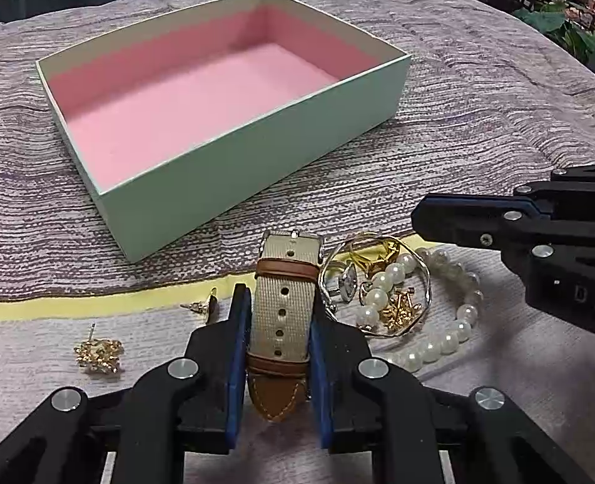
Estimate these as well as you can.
> How far is point (455, 191) from me, looking through this camera, in inches? Use a full sentence.
The camera sees point (455, 191) at a depth of 8.5 inches.
> Who's closer to the camera, the mint box at pixel (263, 161) or point (190, 143)? Use a full sentence.
Between point (190, 143) and the mint box at pixel (263, 161), the nearer to the camera turns out to be the mint box at pixel (263, 161).
> Please report the distance between the lens and point (546, 259). (Unit: inches) Use a full sentence.
Point (546, 259) sits 3.7 inches from the camera.
> How far into the scene is point (348, 39), counting from the camera, in inches? Use a full sentence.
Point (348, 39) sits 9.6 inches from the camera.
